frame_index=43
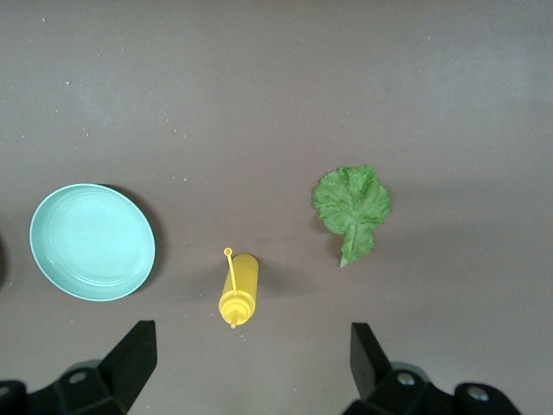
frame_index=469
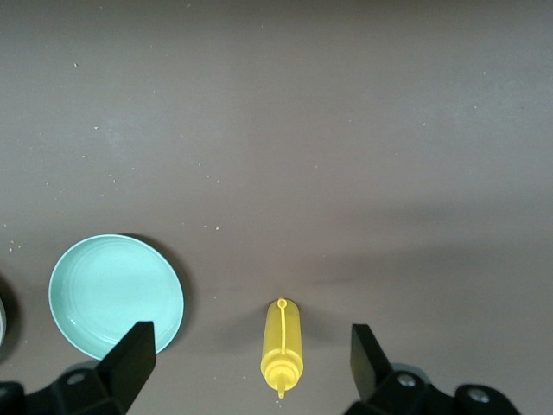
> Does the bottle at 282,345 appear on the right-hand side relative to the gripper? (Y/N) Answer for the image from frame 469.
Y
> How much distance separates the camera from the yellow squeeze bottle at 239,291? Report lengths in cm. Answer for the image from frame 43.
44 cm
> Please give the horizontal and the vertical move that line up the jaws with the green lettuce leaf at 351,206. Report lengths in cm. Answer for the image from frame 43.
right by 13 cm and up by 2 cm
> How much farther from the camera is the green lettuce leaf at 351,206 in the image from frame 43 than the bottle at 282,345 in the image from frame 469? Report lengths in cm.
16 cm
